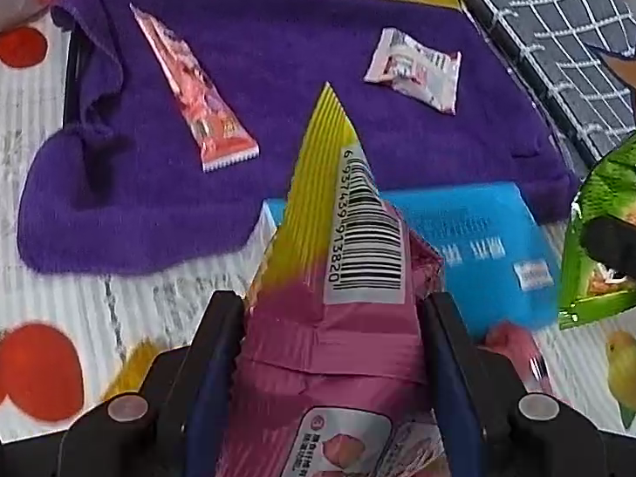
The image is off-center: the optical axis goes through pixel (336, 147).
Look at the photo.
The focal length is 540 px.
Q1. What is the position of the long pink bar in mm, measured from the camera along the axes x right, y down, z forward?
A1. [-87, -45, 325]

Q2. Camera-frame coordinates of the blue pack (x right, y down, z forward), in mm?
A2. [74, 42, 259]

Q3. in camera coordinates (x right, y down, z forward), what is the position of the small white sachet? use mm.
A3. [65, -76, 406]

